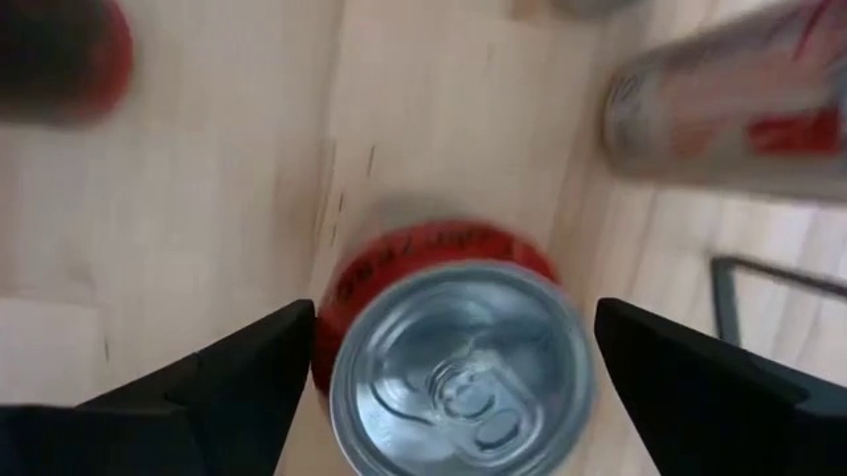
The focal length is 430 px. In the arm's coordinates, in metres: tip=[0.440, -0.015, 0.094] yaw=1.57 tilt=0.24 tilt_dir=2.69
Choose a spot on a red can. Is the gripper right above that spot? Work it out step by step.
Red can: at (450, 357)
Spot straight below the gripper: (461, 313)
Offset right in the picture ≈ -0.007 m
Offset up in the picture ≈ -0.001 m
Picture right, in the arm's axes = (cos(yaw), sin(yaw)) = (cos(1.57), sin(1.57)) = (0.001, 1.000)
Picture up, in the arm's axes = (-sin(yaw), cos(yaw)) = (-1.000, 0.001)
Move = offset right × picture right + offset up × picture up = -0.007 × (0.001, 1.000) + (-0.001) × (-1.000, 0.001) = (0.001, -0.007) m
New position = tip + move = (0.440, -0.015) + (0.001, -0.007) = (0.441, -0.022) m
Distance to move = √(0.001² + (-0.007)²) = 0.007 m
Lined up (within 0.02 m)? 0.007 < 0.02, so yes
